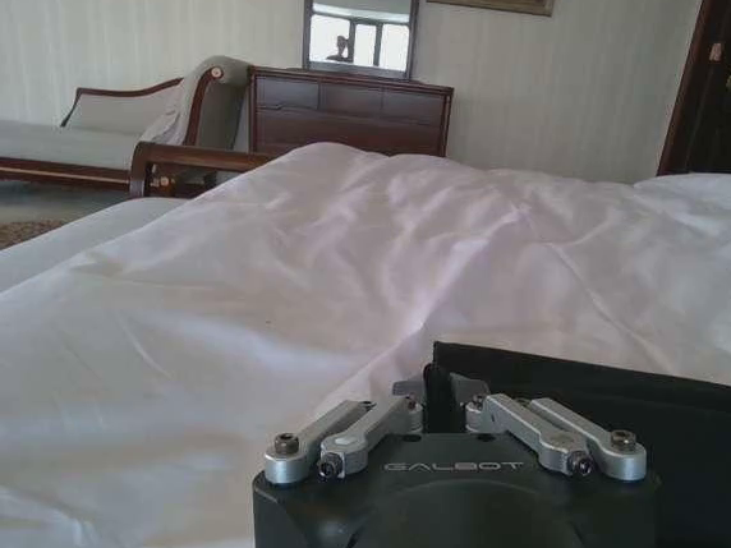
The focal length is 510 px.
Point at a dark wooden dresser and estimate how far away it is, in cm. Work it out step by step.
Pixel: (299, 107)
Edges: (251, 111), (449, 115)
Apparent span = sqrt((449 - 251)**2 + (115 - 111)**2) = 198 px
Physical span ~ 112.6 cm
Distance = focal length * physical span / apparent span = 510 * 112.6 / 198 = 290.0 cm
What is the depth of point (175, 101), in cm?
273.0
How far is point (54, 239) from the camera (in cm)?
101.6
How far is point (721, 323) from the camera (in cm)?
47.8
